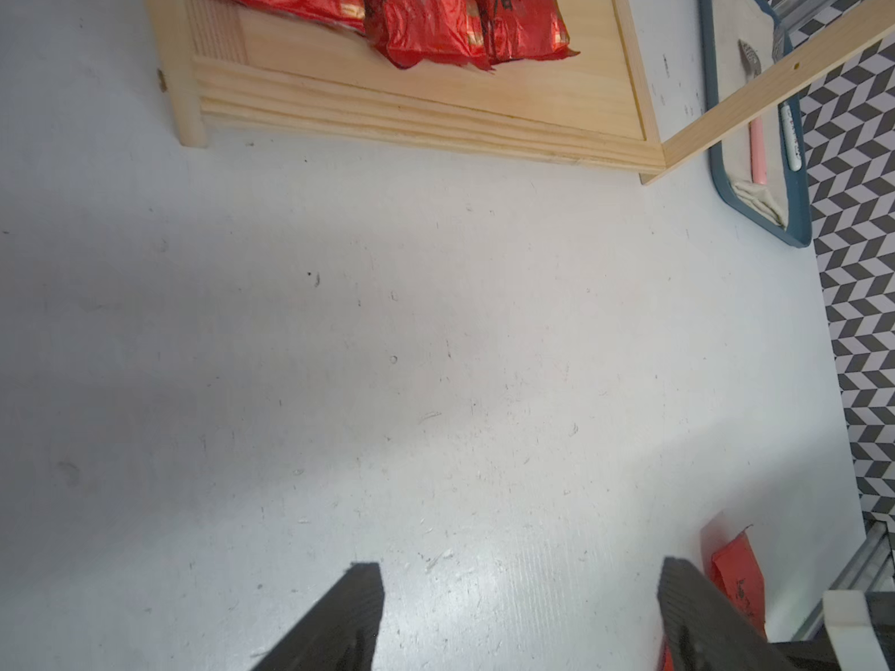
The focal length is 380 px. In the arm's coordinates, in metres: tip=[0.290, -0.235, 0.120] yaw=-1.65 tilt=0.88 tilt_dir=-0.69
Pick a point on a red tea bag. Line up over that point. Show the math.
Red tea bag: at (423, 24)
Where the gripper would land: (377, 510)
Offset right in the image ≈ -0.009 m, after correcting for the viewing angle (in raw pixels, the point is right of the landing spot)
Offset up in the image ≈ 0.203 m
Image right, in the arm's axes = (cos(yaw), sin(yaw)) = (cos(-1.65), sin(-1.65)) = (-0.079, -0.997)
Image up, in the arm's axes = (-sin(yaw), cos(yaw)) = (0.997, -0.079)
Move = offset right × image right + offset up × image up = -0.009 × (-0.079, -0.997) + 0.203 × (0.997, -0.079) = (0.203, -0.007) m
Goal = tip + move = (0.290, -0.235) + (0.203, -0.007) = (0.493, -0.242) m
Distance to move = √(0.203² + (-0.007)²) = 0.203 m
Lined up before moving (within 0.02 m)? 0.203 ≥ 0.02, so no
